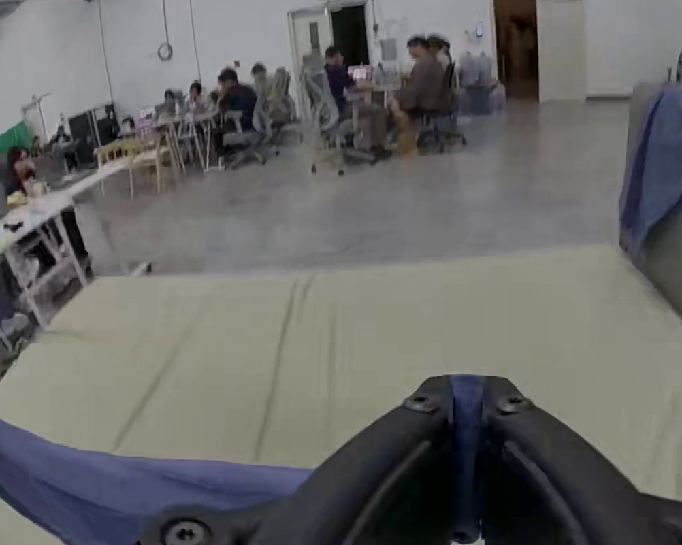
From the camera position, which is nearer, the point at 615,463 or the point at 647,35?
the point at 615,463

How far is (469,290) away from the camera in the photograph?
95.8 centimetres

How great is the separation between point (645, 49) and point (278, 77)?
6484 millimetres

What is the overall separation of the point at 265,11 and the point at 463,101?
12.906ft

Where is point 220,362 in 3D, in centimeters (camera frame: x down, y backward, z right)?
(22.2, -93.3, -30.3)

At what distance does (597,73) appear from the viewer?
512.8 cm

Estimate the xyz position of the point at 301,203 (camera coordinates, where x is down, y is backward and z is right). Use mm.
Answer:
(-577, -3303, -346)

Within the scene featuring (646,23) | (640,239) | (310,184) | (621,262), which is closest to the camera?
(640,239)

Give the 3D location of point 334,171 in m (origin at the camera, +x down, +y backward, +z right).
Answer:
(-1.024, -3.908, -0.090)

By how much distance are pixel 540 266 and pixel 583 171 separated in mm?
2529

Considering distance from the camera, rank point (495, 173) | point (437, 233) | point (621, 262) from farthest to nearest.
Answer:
1. point (495, 173)
2. point (437, 233)
3. point (621, 262)

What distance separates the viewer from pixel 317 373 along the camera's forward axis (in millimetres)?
840

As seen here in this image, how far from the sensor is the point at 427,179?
3.254 meters

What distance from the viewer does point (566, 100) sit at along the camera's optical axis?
5550mm

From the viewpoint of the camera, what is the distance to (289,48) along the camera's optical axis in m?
6.113

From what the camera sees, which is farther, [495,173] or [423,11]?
[423,11]

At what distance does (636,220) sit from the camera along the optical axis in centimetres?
73.2

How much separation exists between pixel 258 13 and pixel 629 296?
7.235 meters

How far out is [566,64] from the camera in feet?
17.104

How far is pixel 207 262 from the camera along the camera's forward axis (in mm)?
2668

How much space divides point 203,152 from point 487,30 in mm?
4911

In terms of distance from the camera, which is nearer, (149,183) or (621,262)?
(621,262)

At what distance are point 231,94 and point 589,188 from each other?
4097 millimetres
